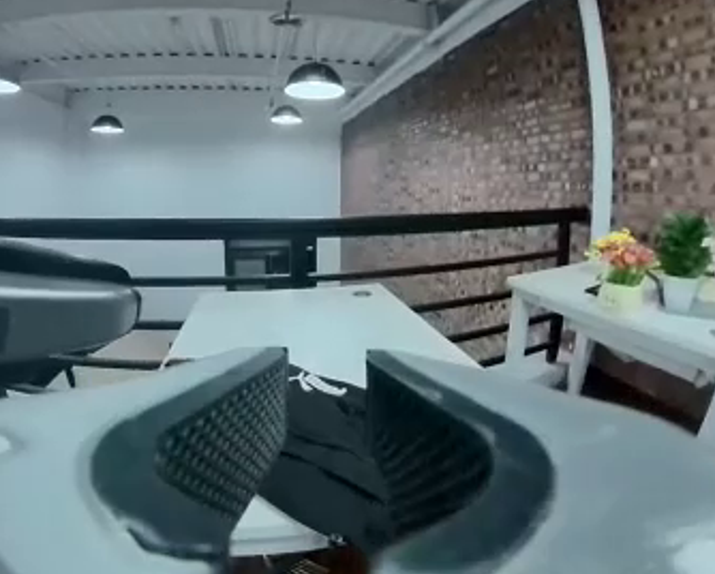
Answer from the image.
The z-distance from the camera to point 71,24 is 1.93 m.
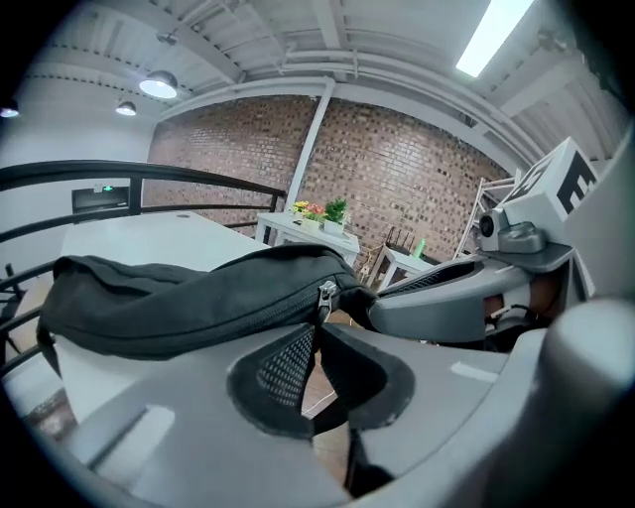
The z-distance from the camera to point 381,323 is 0.09 m.
